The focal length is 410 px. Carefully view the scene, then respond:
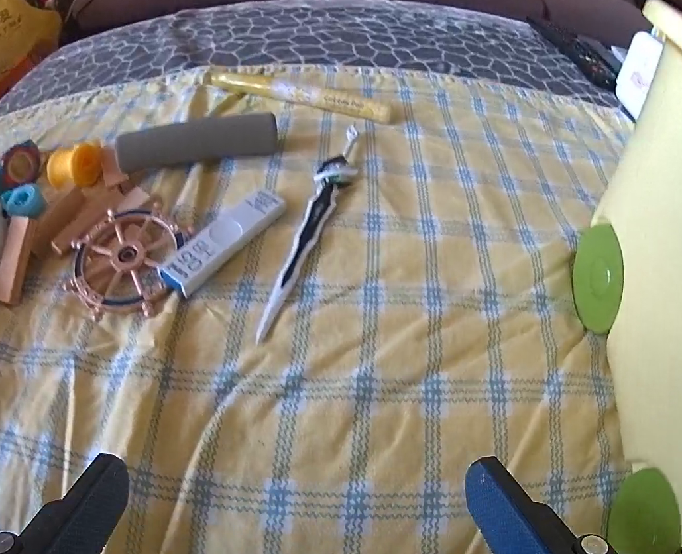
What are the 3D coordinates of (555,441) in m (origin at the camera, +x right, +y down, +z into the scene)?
(0.095, 0.066, 0.148)

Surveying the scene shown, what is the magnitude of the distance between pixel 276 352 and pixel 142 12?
1.081 metres

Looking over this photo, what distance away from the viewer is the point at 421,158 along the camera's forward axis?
25.3 cm

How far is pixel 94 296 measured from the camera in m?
0.175

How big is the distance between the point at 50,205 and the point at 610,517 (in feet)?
1.131

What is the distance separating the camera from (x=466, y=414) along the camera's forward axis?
0.156m

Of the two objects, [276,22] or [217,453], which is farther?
[276,22]

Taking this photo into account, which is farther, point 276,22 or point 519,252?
point 276,22

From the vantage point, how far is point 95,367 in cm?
15.8

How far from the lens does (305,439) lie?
5.85 inches

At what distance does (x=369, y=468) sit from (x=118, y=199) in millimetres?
201

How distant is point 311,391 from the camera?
0.529 ft

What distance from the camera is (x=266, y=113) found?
23.7cm

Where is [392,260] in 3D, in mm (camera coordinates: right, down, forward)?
(26, -9, 202)

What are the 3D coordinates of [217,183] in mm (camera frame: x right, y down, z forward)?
(-73, -58, 235)

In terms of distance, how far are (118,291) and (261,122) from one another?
129 mm

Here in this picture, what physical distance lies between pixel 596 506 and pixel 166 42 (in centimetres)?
53.9

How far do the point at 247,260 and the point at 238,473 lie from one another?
103mm

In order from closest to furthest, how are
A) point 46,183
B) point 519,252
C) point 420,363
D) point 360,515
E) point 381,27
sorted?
point 360,515 → point 420,363 → point 519,252 → point 46,183 → point 381,27

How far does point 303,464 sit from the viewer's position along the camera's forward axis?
14.3 centimetres

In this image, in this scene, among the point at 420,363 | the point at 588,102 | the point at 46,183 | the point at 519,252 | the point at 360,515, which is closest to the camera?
the point at 360,515

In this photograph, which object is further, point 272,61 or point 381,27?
point 381,27

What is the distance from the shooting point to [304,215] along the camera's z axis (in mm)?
219
